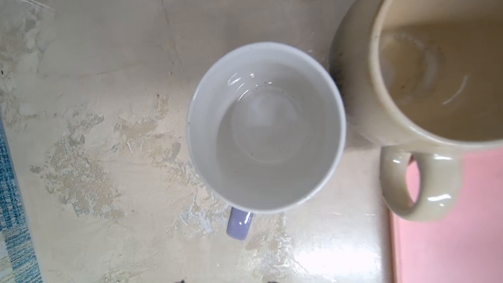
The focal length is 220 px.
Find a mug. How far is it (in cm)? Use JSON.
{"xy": [266, 128], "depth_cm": 20.5}
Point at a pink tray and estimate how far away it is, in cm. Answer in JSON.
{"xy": [475, 263], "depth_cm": 17.5}
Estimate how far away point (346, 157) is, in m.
0.191
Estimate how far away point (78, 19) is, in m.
0.240
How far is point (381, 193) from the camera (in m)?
0.188
